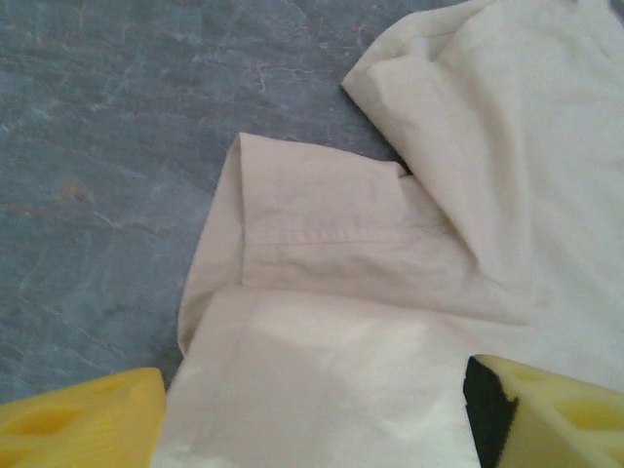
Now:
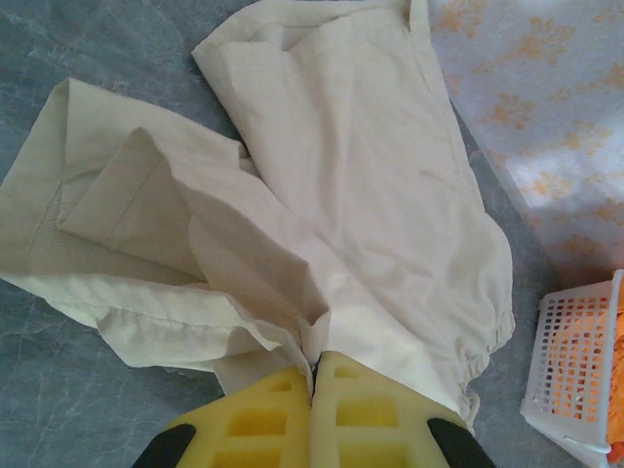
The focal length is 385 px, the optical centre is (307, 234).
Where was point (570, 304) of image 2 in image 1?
out of view
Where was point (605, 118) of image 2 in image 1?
out of view
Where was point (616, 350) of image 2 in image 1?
out of view
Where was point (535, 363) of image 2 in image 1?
out of view
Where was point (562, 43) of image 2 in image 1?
out of view
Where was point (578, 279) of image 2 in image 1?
out of view
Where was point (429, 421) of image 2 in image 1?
on the gripper
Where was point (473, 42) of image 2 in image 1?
out of view
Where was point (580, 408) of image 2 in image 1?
out of view
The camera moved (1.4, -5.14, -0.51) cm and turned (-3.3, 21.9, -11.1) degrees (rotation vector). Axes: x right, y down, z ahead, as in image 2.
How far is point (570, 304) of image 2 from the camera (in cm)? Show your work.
In image 1: out of view, so can't triangulate
Depth ≈ 54.3 cm
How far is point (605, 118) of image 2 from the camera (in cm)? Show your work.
In image 1: out of view, so can't triangulate
Depth ≈ 44.5 cm
